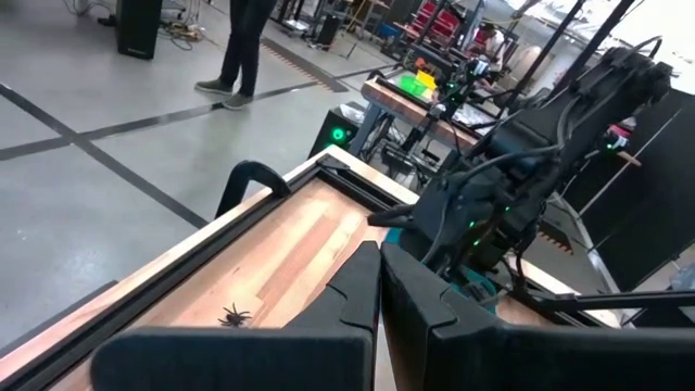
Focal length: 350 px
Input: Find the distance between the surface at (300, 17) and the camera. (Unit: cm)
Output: approx. 582.7 centimetres
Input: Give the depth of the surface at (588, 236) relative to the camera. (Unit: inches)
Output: approx. 140.8 inches
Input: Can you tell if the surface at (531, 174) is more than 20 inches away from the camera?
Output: no
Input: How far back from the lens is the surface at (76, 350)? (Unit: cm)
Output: approx. 28.3 centimetres
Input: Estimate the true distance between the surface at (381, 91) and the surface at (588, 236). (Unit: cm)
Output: approx. 313.2 centimetres
